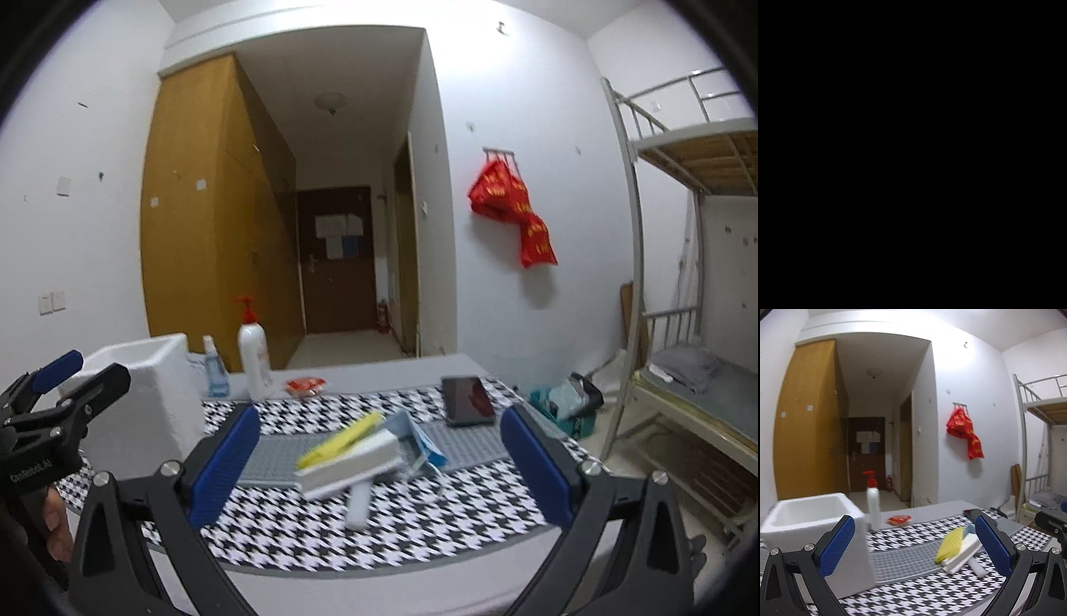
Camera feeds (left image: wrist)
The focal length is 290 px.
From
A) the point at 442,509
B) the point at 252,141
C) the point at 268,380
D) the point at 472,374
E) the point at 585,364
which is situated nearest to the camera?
the point at 442,509

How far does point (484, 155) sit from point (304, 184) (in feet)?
10.032

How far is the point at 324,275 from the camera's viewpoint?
3.977 metres

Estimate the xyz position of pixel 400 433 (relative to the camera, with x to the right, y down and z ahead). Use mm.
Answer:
(28, 154, 385)

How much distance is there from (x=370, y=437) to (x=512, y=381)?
1.514m

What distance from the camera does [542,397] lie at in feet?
4.908

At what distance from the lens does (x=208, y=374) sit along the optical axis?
52.2 cm

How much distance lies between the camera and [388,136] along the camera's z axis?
115.01 inches

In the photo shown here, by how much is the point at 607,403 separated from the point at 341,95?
3252 millimetres

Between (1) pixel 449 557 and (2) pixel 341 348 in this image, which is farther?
(2) pixel 341 348

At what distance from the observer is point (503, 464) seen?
30.4 cm

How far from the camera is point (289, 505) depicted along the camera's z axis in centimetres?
26.2

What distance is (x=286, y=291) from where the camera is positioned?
3.160m

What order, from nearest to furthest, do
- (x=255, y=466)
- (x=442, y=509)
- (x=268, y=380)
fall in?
1. (x=442, y=509)
2. (x=255, y=466)
3. (x=268, y=380)

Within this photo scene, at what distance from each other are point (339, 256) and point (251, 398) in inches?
141.75

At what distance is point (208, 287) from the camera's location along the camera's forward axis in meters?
1.421

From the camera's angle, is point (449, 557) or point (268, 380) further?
point (268, 380)

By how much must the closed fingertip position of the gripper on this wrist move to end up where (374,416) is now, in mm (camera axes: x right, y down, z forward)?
(-8, 84, 235)

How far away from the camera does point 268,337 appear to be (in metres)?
2.343

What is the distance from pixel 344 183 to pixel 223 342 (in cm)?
308.2

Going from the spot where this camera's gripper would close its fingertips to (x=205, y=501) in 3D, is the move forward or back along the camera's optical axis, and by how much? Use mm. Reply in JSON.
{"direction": "back", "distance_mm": 67}

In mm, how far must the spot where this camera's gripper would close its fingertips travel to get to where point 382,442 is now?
196

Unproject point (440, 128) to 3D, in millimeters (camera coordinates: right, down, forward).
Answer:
(340, -1091, 1340)

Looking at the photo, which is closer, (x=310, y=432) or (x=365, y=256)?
(x=310, y=432)

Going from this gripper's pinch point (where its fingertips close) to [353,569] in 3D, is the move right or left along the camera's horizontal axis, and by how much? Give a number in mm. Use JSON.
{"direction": "left", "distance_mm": 24}

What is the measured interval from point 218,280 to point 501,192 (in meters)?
1.556

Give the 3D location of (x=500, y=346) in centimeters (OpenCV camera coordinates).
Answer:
(67.7, 14.0, 153.6)
